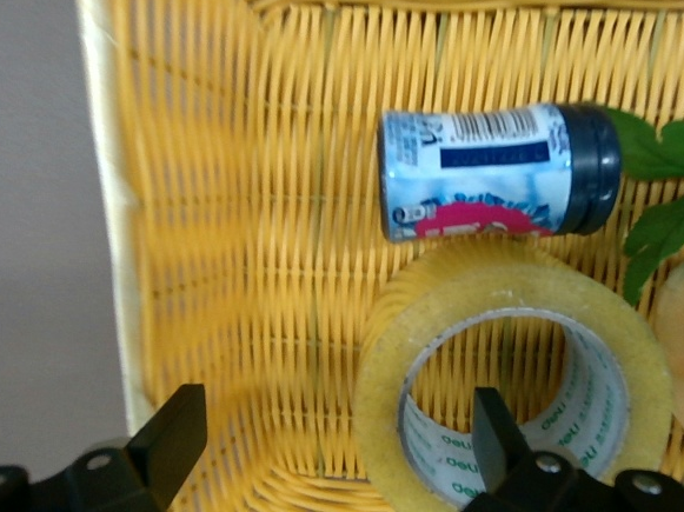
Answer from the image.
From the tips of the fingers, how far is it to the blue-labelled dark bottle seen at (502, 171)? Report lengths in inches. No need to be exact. 4 inches
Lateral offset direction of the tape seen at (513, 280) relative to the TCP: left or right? right
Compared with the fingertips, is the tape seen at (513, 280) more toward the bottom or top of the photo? top
